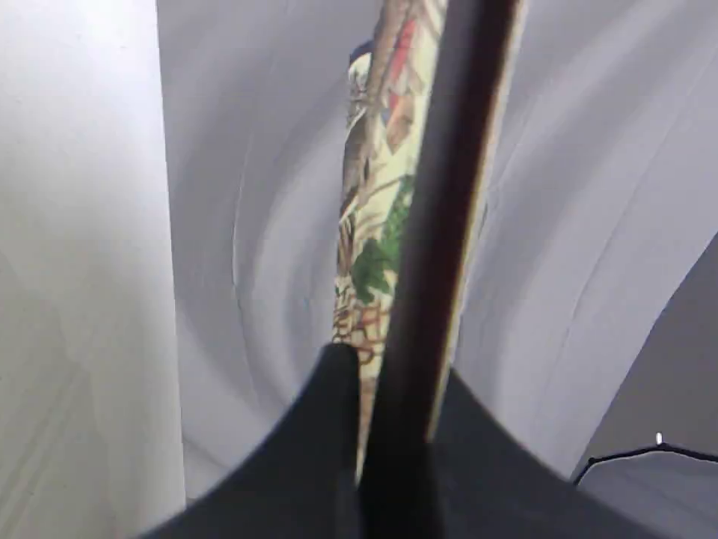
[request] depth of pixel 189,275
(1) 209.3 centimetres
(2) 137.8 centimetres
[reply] 2
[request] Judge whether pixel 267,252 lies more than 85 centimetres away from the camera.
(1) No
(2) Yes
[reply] 2
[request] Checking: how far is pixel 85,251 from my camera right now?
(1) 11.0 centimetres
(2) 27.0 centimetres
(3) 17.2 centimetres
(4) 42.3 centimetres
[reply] 2
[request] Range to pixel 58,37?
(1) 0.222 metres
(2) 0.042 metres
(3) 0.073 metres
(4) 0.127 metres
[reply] 1
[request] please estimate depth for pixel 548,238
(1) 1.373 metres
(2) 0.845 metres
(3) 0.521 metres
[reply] 1
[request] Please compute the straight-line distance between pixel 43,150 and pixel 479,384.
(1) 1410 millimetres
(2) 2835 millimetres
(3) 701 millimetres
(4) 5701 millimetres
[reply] 1
